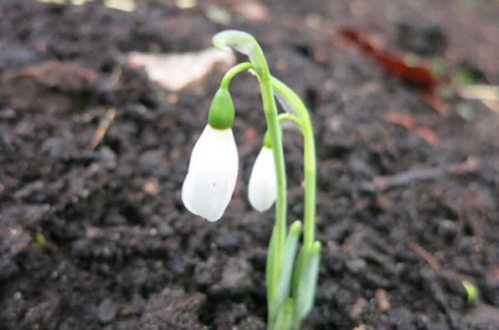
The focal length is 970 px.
| width (the snowdrop flower seen at [213, 163]) | 1.1 cm |
| farther item, the reddish brown leaf seen at [390, 61] vs the green stem seen at [273, 130] | the reddish brown leaf |
| the green leaf seen at [286, 268] camera distance | 24.8 cm |
| physical length of the snowdrop flower seen at [213, 163] | 2.9 cm |
